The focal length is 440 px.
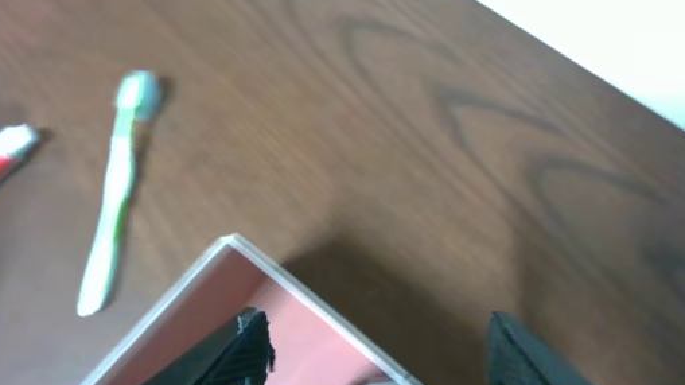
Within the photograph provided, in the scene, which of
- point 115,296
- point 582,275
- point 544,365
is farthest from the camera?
point 115,296

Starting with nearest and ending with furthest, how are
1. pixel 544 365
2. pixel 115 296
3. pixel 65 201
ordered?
pixel 544 365
pixel 115 296
pixel 65 201

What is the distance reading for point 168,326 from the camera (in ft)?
0.767

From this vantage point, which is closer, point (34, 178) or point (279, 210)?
point (279, 210)

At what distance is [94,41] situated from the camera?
407mm

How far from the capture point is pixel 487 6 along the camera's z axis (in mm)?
382

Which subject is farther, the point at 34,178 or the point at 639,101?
the point at 34,178

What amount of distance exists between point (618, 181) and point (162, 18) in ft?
1.361

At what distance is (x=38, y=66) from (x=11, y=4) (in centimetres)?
8.7

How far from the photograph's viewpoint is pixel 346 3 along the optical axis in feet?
1.305

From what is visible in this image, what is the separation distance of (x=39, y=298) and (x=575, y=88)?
0.437 metres

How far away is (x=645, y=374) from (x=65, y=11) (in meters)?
0.561

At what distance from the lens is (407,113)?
13.80 inches

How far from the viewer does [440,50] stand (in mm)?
370

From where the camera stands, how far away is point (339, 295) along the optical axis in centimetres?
30.3

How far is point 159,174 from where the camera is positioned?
13.81 inches

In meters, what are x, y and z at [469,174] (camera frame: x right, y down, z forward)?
(0.097, -0.014, 0.326)

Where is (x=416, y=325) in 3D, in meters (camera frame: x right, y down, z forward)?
(0.050, 0.089, 0.291)

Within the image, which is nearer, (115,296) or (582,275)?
(582,275)

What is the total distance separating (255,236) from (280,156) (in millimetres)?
66

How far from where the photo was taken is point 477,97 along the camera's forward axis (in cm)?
35.0

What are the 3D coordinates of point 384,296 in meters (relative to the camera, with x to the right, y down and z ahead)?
(0.029, 0.072, 0.300)

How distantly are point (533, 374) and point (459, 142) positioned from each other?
0.283 metres
